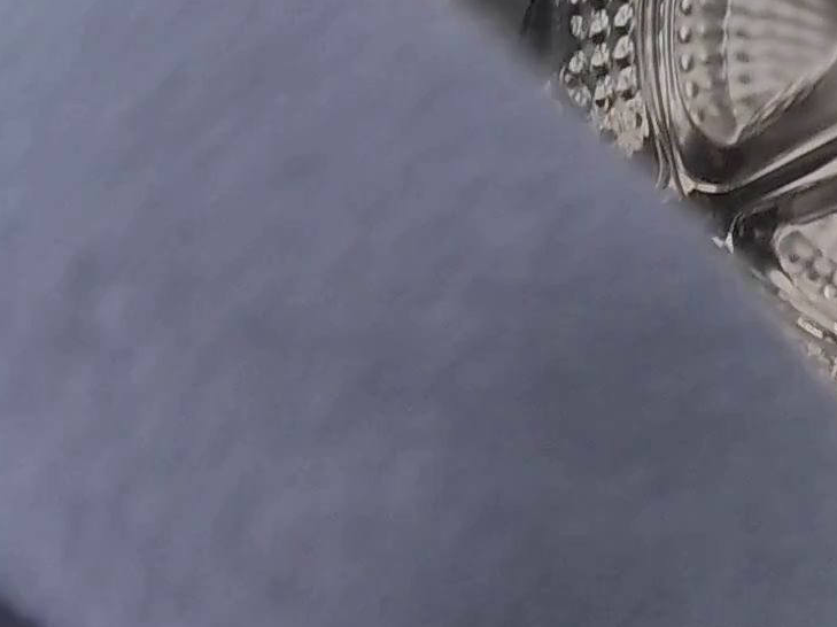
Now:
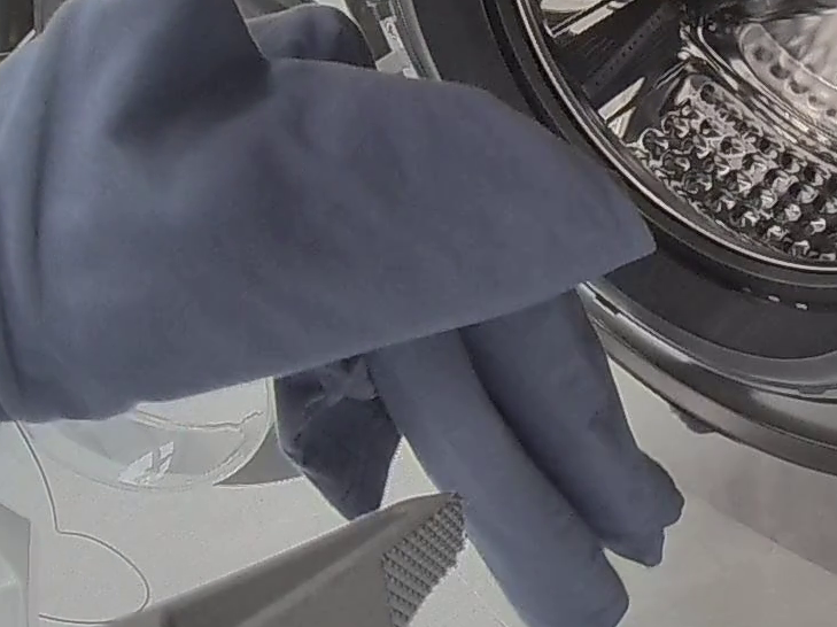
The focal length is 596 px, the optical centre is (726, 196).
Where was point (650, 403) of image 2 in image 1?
out of view
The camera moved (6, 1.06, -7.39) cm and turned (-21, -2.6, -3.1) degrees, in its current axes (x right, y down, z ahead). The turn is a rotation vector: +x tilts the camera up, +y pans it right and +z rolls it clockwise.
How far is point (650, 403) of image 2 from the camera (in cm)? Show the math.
Same point in image 1: out of view, so can't triangulate
Depth by eye: about 47.1 cm
